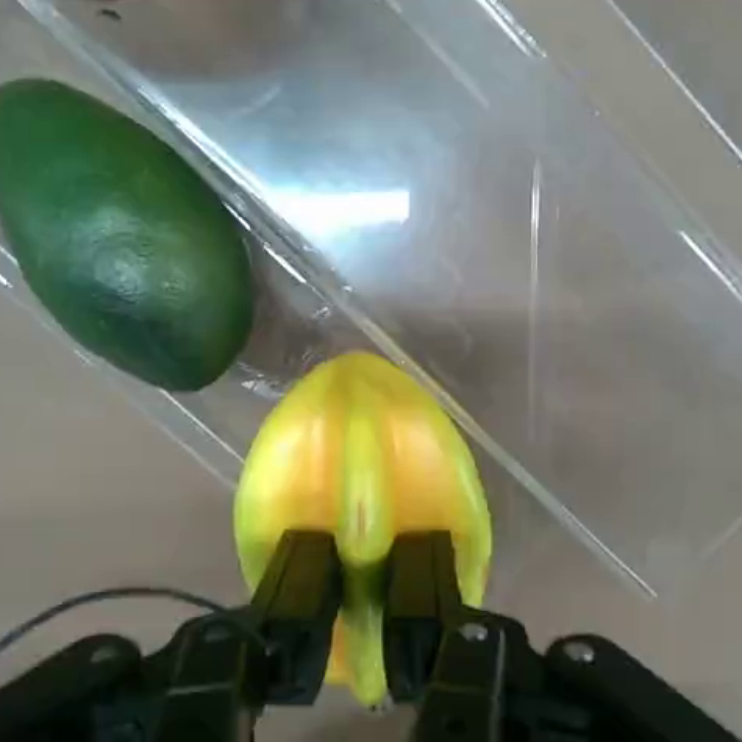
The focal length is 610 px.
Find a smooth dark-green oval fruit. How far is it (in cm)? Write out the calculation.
Position in the image: (127, 246)
Edge pixels: (41, 298), (180, 159)
Span in the image = sqrt((180 - 41)**2 + (298 - 159)**2) = 197 px
True span ~ 5.2 cm
Depth = focal length * true span / span in the image = 610 * 5.2 / 197 = 16.1 cm
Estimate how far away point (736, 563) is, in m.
0.267
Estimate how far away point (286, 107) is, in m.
0.223
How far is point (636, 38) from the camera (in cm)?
22.6
